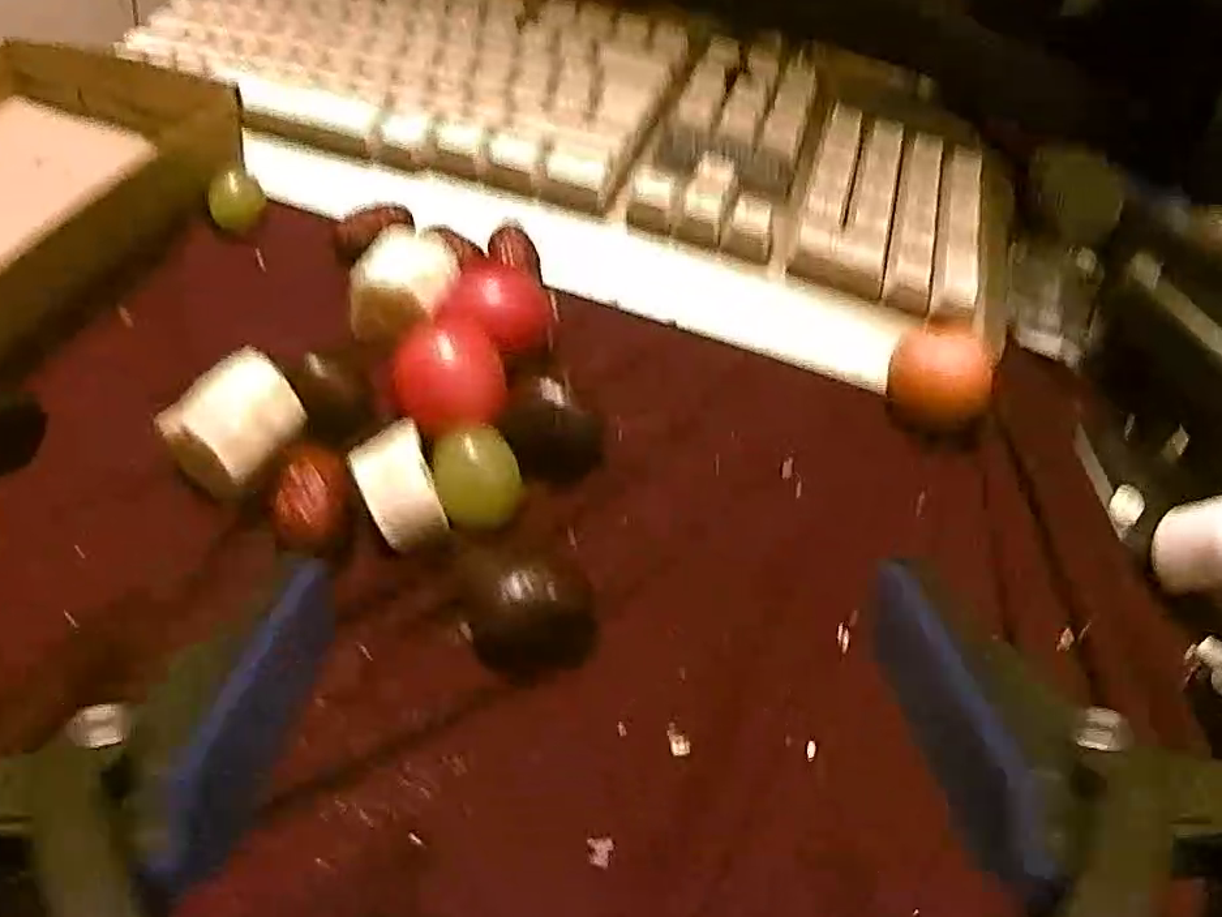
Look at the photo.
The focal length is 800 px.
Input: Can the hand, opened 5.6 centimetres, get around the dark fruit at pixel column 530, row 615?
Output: yes
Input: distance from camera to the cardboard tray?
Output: 30.1 centimetres, roughly.
